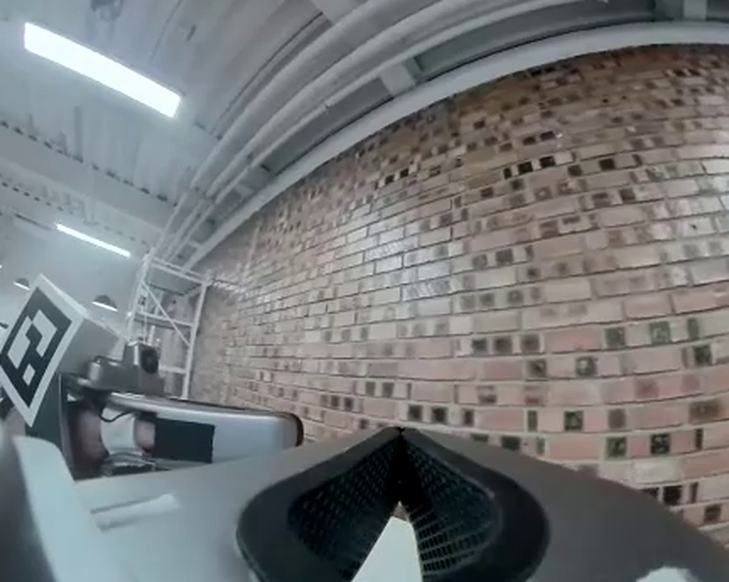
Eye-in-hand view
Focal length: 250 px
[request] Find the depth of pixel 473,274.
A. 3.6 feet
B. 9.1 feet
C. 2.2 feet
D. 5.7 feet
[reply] C. 2.2 feet
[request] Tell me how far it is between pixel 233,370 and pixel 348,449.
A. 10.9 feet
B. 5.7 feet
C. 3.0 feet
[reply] B. 5.7 feet
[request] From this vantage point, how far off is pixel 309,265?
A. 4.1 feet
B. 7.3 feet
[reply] A. 4.1 feet
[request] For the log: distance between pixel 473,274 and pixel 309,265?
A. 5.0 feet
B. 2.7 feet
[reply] B. 2.7 feet
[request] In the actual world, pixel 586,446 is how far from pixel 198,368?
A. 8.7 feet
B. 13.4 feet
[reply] A. 8.7 feet
